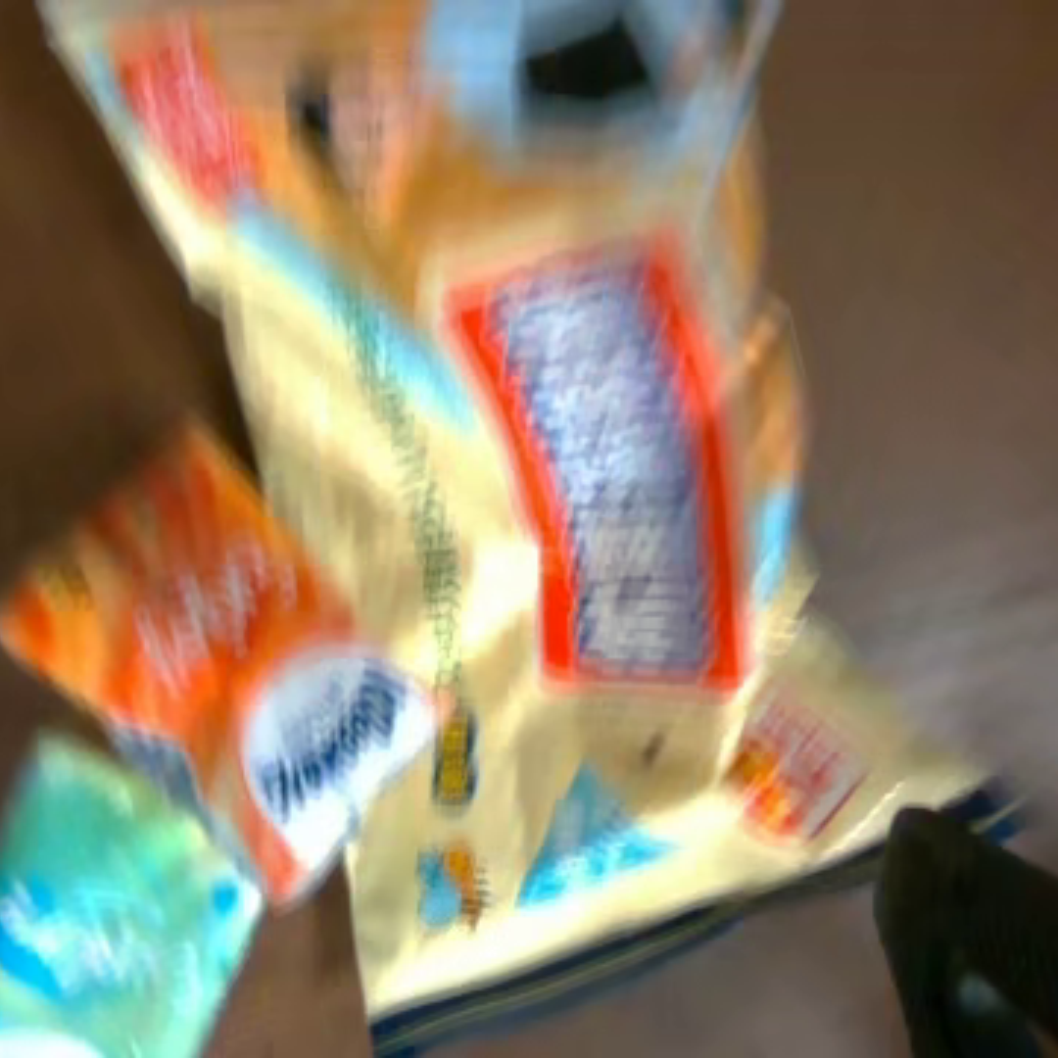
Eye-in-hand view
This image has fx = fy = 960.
The object referred to as the snack bag near (174,615) is roughly 2.9 in long.
The snack bag near (174,615) has a width of 1.9 in.
